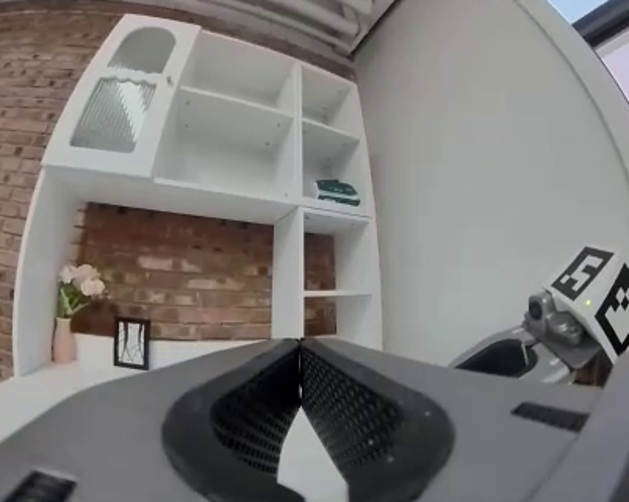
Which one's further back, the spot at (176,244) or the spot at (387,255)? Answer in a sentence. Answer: The spot at (387,255) sits farther back.
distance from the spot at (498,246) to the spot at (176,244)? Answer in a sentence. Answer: It comes to 46.6 inches.
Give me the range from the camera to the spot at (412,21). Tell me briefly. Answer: Around 38.7 inches.
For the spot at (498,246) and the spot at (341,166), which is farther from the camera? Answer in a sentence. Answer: The spot at (341,166) lies farther out.
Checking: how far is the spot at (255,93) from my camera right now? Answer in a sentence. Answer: It's roughly 37.4 inches from the lens.
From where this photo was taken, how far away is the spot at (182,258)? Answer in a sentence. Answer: It's roughly 31.6 inches from the lens.
